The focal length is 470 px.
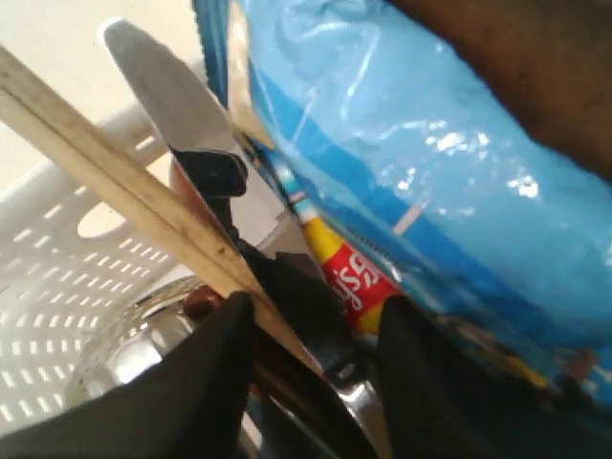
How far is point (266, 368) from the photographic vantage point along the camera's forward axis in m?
0.125

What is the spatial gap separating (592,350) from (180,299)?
9.8 centimetres

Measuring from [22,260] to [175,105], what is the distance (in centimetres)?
5.7

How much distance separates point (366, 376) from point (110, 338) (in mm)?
69

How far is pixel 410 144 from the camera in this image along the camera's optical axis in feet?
0.250

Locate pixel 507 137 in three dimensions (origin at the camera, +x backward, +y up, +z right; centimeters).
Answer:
(-7.1, 1.1, 3.0)

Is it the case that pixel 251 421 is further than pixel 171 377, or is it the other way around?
pixel 251 421

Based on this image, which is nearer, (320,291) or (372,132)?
(372,132)

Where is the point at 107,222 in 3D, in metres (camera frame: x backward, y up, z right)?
(-0.197, -0.005, -0.082)

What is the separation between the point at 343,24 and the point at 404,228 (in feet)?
0.116

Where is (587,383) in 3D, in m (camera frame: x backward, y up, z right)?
(-0.075, -0.027, 0.044)

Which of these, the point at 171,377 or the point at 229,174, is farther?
the point at 229,174

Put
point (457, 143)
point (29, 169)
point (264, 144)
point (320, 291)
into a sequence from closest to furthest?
point (457, 143), point (264, 144), point (320, 291), point (29, 169)

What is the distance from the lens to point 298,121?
8.4 cm

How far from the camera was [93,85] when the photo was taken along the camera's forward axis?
0.207m

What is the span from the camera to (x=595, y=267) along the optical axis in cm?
6.8

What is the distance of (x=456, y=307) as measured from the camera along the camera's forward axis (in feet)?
0.282

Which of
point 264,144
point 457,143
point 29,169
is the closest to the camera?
point 457,143

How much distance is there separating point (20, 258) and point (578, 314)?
12.3cm

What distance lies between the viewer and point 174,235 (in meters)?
0.108

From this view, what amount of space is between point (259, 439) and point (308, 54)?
0.095m

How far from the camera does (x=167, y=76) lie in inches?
4.33

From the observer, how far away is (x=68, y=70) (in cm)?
20.9
